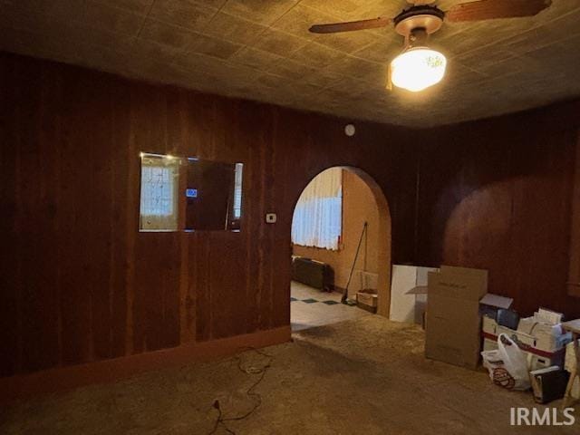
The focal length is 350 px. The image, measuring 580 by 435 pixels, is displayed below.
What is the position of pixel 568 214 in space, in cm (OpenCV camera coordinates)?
(256, -3, 323)

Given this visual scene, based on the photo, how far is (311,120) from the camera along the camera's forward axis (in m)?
3.77

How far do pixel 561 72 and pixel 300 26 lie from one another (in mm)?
2038

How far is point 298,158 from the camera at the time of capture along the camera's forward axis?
3.72 metres

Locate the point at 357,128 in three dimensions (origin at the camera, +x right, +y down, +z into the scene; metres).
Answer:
(0.79, -1.04, 4.11)

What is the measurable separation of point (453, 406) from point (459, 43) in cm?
244

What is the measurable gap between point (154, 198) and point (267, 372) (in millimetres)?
1765

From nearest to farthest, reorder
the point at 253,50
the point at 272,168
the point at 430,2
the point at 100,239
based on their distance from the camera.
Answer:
the point at 430,2 < the point at 253,50 < the point at 100,239 < the point at 272,168

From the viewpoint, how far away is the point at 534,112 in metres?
3.47

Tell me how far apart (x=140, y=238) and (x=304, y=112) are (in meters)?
2.05

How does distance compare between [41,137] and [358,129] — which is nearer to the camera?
[41,137]

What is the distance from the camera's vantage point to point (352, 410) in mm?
2422

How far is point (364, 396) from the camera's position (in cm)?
262

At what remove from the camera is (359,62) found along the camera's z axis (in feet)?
8.00

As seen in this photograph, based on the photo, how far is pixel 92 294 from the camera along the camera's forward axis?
276 centimetres

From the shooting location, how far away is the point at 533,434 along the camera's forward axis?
7.20ft

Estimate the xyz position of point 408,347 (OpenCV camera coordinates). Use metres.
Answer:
(1.20, 1.32, 3.56)

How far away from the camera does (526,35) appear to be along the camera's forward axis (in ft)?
6.73

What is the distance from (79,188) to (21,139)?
0.49 metres

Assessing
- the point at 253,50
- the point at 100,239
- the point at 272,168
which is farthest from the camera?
the point at 272,168

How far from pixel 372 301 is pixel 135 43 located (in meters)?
3.93

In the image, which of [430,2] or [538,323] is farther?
[538,323]
